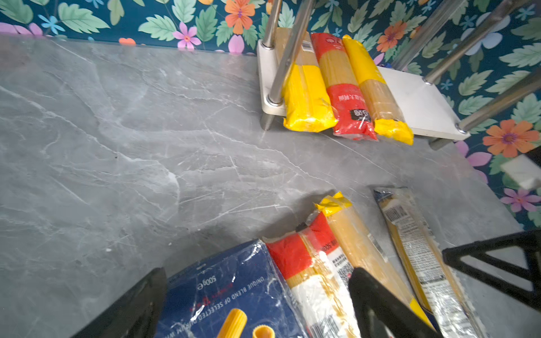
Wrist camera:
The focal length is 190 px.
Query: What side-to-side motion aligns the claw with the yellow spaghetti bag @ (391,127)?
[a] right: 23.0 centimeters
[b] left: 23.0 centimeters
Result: [a]
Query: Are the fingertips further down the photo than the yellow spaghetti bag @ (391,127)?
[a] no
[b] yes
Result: [b]
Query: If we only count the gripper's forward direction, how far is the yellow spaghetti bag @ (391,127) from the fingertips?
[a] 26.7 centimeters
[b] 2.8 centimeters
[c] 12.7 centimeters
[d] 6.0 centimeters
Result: [a]
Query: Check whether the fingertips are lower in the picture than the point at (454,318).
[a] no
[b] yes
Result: [a]
